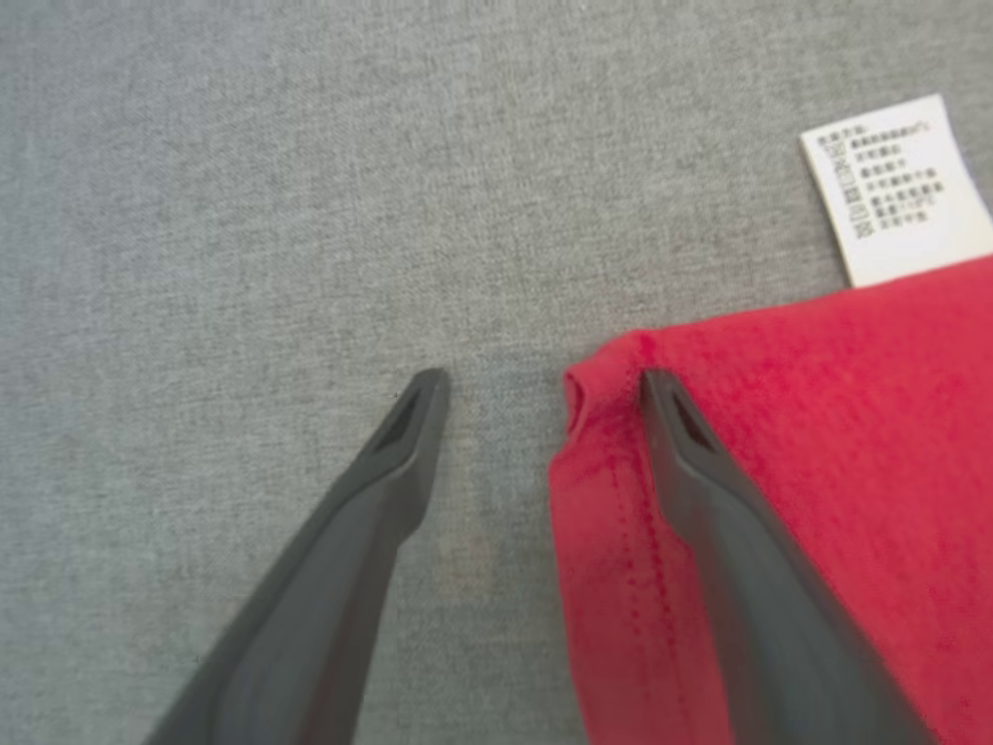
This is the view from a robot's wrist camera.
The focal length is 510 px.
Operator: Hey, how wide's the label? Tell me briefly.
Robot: Somewhere near 2.7 cm.
